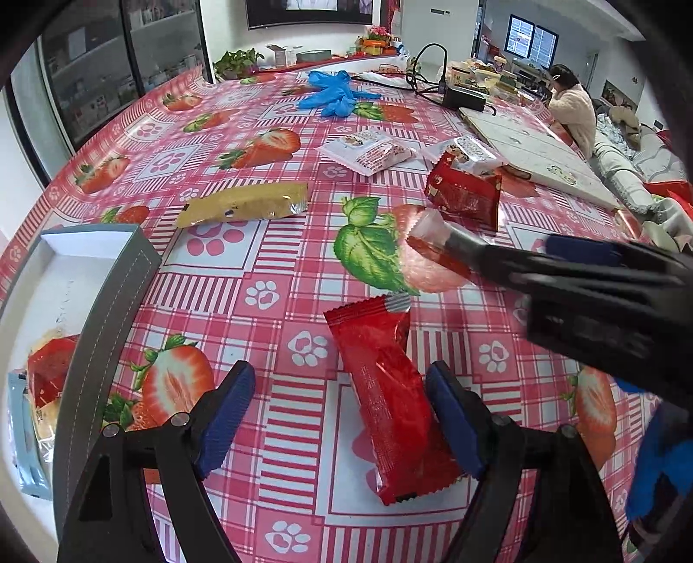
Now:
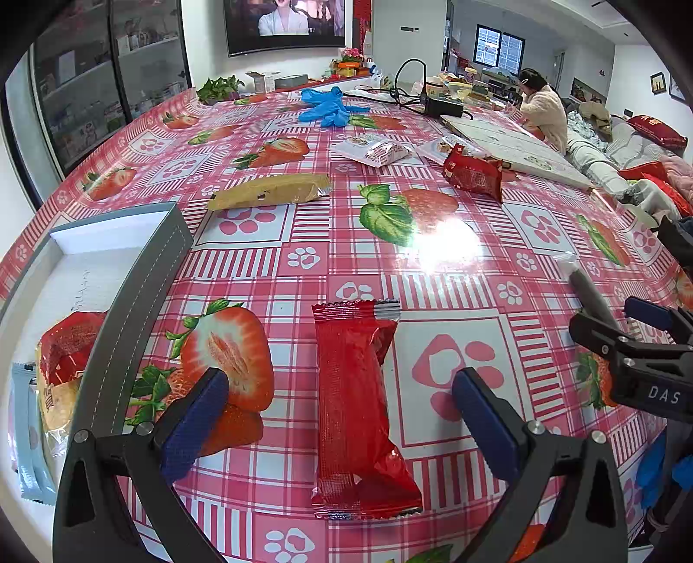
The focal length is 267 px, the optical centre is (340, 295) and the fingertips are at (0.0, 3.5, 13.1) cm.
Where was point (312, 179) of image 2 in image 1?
[288, 192]
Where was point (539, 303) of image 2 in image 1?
[527, 369]
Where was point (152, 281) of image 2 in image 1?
[117, 309]
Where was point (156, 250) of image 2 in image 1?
[119, 278]
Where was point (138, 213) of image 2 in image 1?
[108, 230]
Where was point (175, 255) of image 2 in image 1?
[140, 280]
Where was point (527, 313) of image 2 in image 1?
[508, 383]
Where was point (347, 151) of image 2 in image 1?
[337, 153]
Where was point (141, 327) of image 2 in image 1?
[108, 356]
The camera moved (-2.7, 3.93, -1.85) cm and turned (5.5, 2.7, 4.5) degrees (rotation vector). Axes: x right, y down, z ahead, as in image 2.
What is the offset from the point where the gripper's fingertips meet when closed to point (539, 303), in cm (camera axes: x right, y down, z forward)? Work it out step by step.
In image 1: (527, 369)
Lens distortion: too large to triangulate
Depth ≈ 13.8 cm
Right of the camera ≈ 13.0 cm
Down from the camera ≈ 0.5 cm
From the fingertips = (right, down, depth) − fingertips = (13.0, 0.5, 13.8) − (0.0, 3.5, 13.1) = (13.0, -3.0, 0.7) cm
Between the fingers? no
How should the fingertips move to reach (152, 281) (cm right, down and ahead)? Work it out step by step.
In image 1: (117, 309)
Lens distortion: too large to triangulate
Depth ≈ 12.5 cm
Right of the camera ≈ -10.7 cm
Down from the camera ≈ -0.8 cm
From the fingertips = (right, down, depth) − fingertips = (-10.7, -0.8, 12.5) − (0.0, 3.5, 13.1) = (-10.7, -4.3, -0.6) cm
Between the fingers? no
